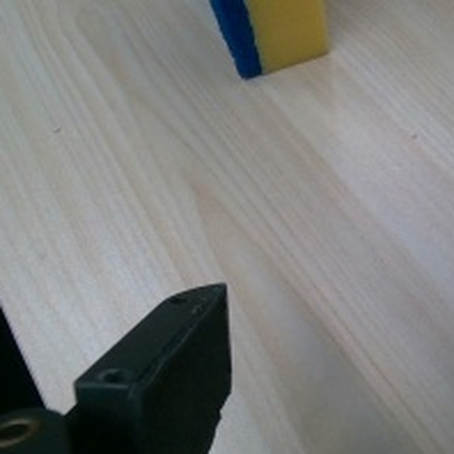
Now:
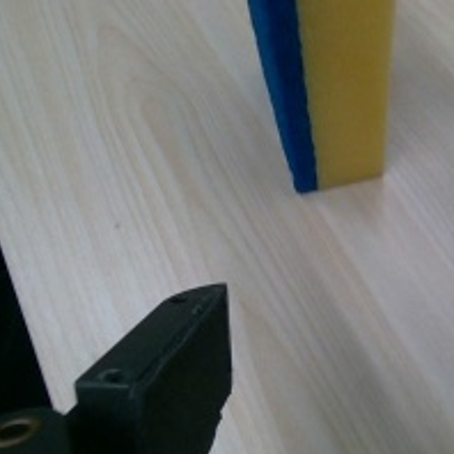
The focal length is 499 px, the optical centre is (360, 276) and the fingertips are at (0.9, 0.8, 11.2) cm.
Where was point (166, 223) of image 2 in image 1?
[107, 120]
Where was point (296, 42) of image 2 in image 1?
out of view
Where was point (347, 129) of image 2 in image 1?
out of view
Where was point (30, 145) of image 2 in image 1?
out of view
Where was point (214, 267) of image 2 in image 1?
[161, 156]
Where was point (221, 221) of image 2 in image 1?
[165, 113]
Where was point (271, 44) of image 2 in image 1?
out of view
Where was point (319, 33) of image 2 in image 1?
out of view
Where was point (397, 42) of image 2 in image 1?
out of view
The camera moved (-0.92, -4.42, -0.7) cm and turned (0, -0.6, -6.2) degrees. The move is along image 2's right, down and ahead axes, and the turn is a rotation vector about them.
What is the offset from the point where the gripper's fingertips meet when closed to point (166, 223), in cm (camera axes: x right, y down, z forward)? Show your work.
Match in image 1: (107, 120)
Lens distortion: small
With the camera's turn undone = (107, 120) rotated by (0, 0.6, 6.2) degrees = (132, 95)
Parallax in y = 95 − 223 = -128 px
Pixels from centre = 95 − 276 = -181 px
Depth = (focal length × move down − pixels from centre × move ahead) / parallax = (499 × (-4.42) − (-181) × (-0.7)) / (-128) = (-2205.58 − 126.7) / (-128) = -2332.28 / (-128) = 18.2 cm
Right of the camera = (x − centre x) × depth / focal length = (166 − 360) × 18.2 / 499 = -7.1 cm
Down from the camera = (y − centre y) × depth / focal length = (223 − 276) × 18.2 / 499 = -1.9 cm
Offset = (right, down, depth) − fingertips = (-7.1, -1.9, 18.2) − (0.9, 0.8, 11.2) = (-8.0, -2.7, 7.0) cm
Between the fingers? no
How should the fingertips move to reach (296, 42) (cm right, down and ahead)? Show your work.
Match in image 1: out of view, so can't triangulate
Depth by eye ≈ 12.8 cm
Right of the camera = (x − centre x) × depth / focal length = (296 − 360) × 12.8 / 499 = -1.6 cm
Down from the camera = (y − centre y) × depth / focal length = (42 − 276) × 12.8 / 499 = -6.0 cm
Offset = (right, down, depth) − fingertips = (-1.6, -6.0, 12.8) − (0.9, 0.8, 11.2) = (-2.5, -6.8, 1.6) cm
Between the fingers? no
